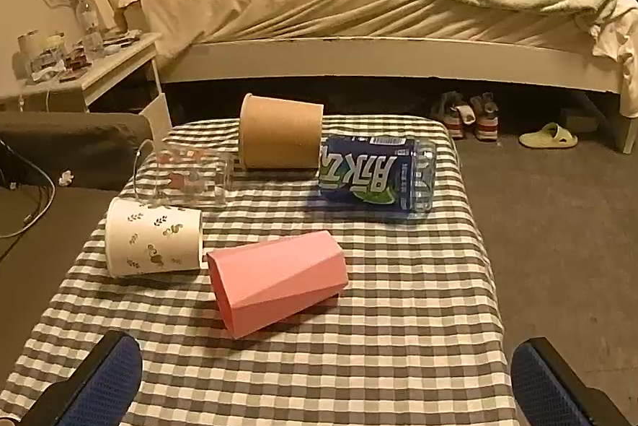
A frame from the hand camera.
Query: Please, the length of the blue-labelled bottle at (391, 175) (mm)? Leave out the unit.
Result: 111
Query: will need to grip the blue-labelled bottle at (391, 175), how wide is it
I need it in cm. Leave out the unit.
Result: 6.9
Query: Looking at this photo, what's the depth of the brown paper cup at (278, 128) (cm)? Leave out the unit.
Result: 46.6
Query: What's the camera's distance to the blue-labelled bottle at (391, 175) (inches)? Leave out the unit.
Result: 16.1
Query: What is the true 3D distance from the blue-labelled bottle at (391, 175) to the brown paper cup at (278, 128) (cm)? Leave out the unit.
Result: 13.6
